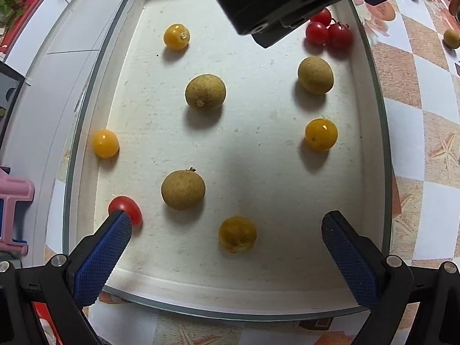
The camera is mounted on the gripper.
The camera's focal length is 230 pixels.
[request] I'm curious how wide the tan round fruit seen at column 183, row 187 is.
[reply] 27 mm
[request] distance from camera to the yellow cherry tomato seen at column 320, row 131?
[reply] 139 mm
